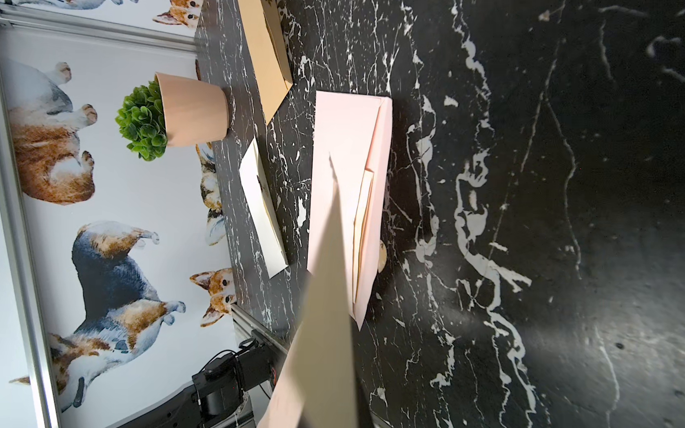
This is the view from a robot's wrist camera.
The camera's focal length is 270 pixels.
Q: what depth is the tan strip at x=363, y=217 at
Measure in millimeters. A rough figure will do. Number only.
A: 272
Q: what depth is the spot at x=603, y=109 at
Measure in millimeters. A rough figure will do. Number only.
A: 128
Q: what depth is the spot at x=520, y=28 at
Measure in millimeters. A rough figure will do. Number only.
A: 147
